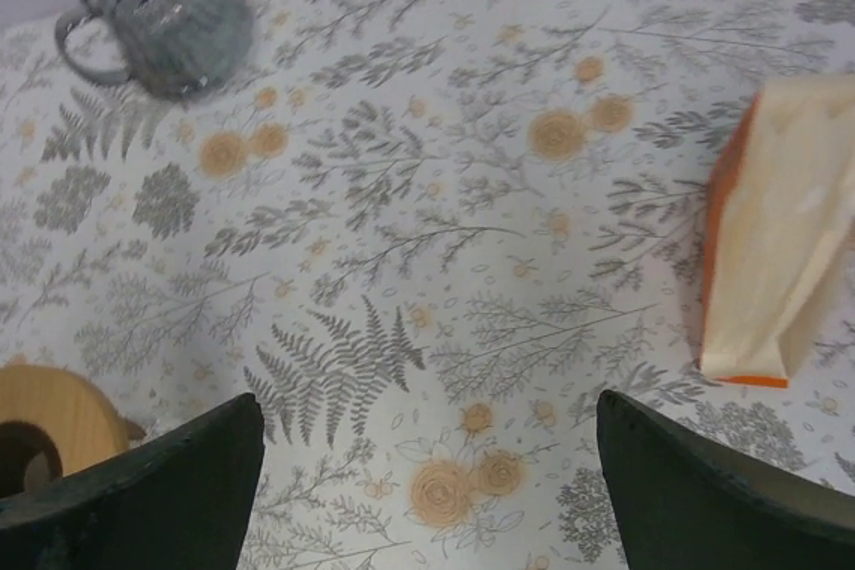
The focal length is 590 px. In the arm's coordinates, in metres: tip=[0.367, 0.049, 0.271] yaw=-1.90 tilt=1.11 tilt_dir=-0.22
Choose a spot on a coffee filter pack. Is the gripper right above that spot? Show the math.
Coffee filter pack: pixel (791, 223)
Where the gripper would land: (512, 448)
Gap right in the picture ≈ 0.149 m
Gap up in the picture ≈ 0.102 m
Picture right, in the arm's axes = (cos(yaw), sin(yaw)) = (cos(-1.90), sin(-1.90)) = (-0.323, -0.946)
Picture up, in the arm's axes = (-sin(yaw), cos(yaw)) = (0.946, -0.323)
Move = gap right · picture right + gap up · picture up = 0.149 · (-0.323, -0.946) + 0.102 · (0.946, -0.323) = (0.048, -0.174) m
Goal = tip + move = (0.367, 0.049) + (0.048, -0.174) = (0.415, -0.125) m
Length of the move = √(0.048² + (-0.174)²) = 0.180 m
Lined up (within 0.02 m)? 0.180 ≥ 0.02, so no
